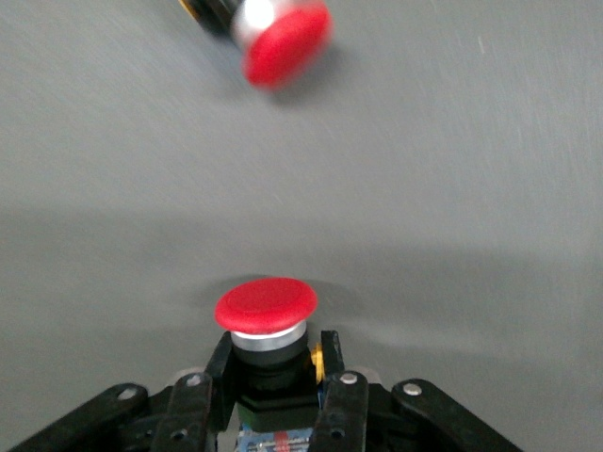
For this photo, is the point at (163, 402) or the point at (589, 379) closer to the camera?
The point at (163, 402).
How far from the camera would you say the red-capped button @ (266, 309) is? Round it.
0.13 m.
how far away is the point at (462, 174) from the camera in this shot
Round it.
0.15 m.
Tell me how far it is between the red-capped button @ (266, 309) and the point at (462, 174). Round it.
0.10 m.
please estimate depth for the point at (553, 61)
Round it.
0.15 m.
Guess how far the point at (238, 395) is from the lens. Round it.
0.14 m.
